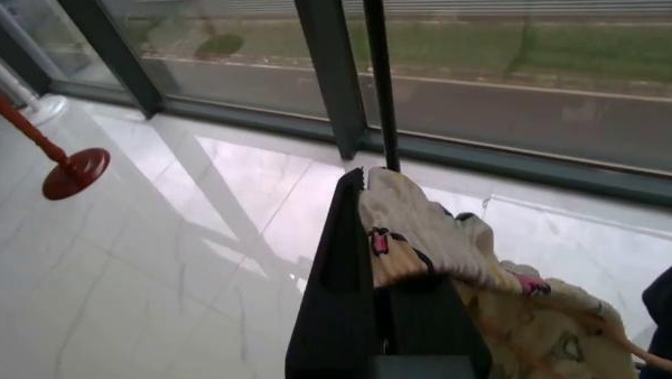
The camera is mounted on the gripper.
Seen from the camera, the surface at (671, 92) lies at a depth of 1.00 metres.
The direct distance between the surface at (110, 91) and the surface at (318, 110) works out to 1.85 metres.
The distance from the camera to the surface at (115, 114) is 2.42 metres.
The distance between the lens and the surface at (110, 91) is 2.60 metres.
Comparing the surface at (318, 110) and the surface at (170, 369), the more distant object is the surface at (318, 110).
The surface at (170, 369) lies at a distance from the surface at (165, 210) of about 0.72 metres.
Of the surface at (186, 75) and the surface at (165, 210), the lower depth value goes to the surface at (165, 210).
